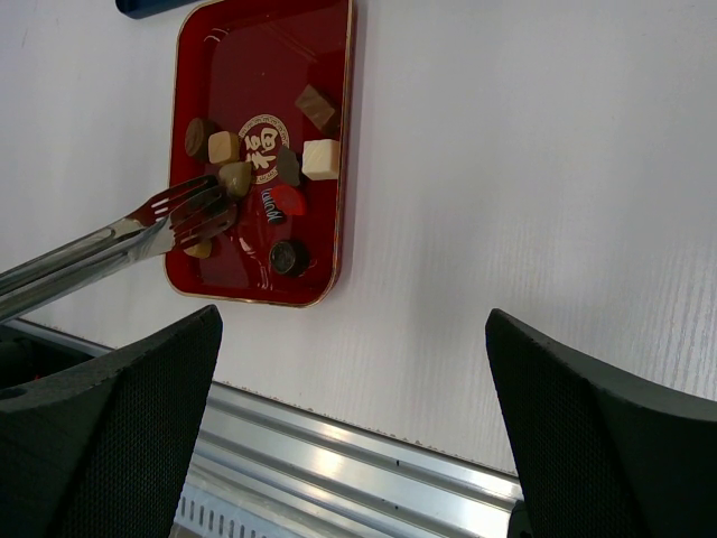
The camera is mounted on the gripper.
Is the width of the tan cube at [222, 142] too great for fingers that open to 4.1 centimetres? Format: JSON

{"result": false}

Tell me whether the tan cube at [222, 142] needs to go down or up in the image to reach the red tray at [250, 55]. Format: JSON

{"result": "up"}

